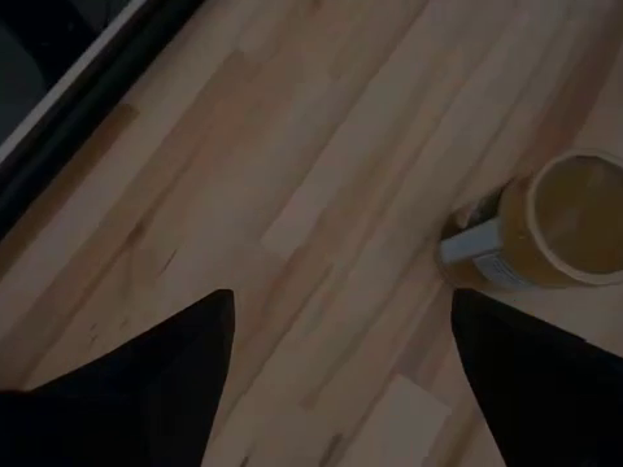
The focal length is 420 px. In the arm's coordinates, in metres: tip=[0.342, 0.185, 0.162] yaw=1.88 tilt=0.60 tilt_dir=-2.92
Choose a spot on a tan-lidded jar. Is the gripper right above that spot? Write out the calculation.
Tan-lidded jar: at (558, 232)
Spot straight below the gripper: (310, 329)
Offset right in the picture ≈ 0.095 m
Offset up in the picture ≈ 0.036 m
Picture right, in the arm's axes = (cos(yaw), sin(yaw)) = (cos(1.88), sin(1.88)) = (-0.304, 0.953)
Picture up, in the arm's axes = (-sin(yaw), cos(yaw)) = (-0.953, -0.304)
Move = offset right × picture right + offset up × picture up = 0.095 × (-0.304, 0.953) + 0.036 × (-0.953, -0.304) = (-0.063, 0.080) m
New position = tip + move = (0.342, 0.185) + (-0.063, 0.080) = (0.279, 0.265) m
Length of the move = √((-0.063)² + 0.080²) = 0.102 m
Lined up (within 0.02 m)? 0.102 ≥ 0.02, so no
